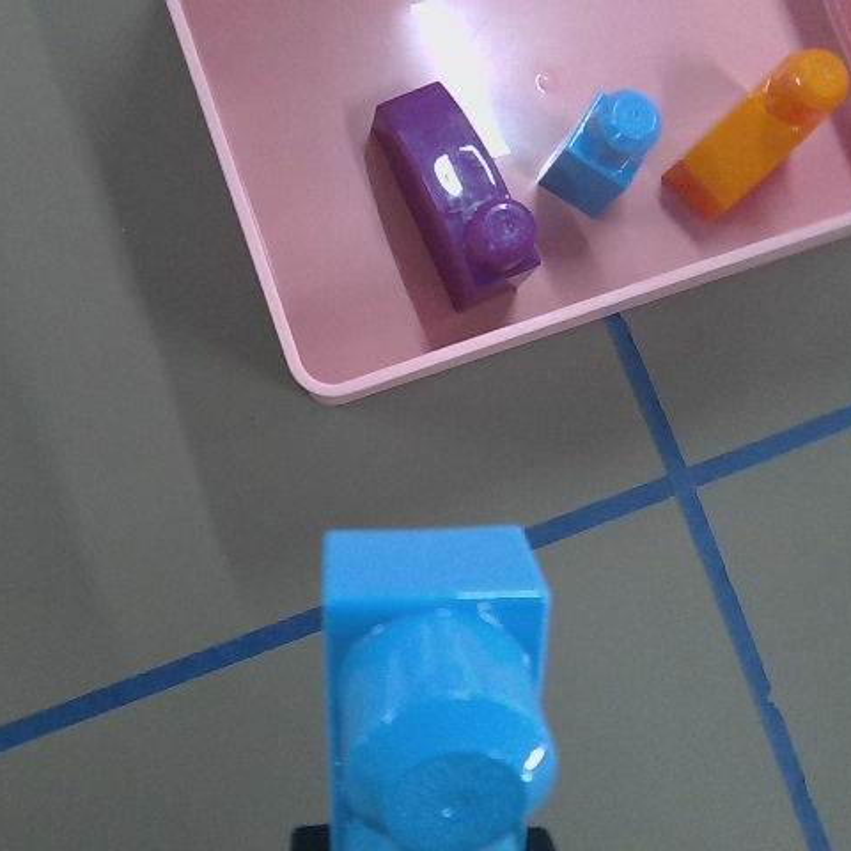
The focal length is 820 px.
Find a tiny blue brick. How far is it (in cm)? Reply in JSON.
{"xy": [594, 167], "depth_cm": 34.4}
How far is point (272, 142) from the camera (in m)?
0.375
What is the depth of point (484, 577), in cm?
13.7
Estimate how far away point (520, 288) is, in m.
0.376
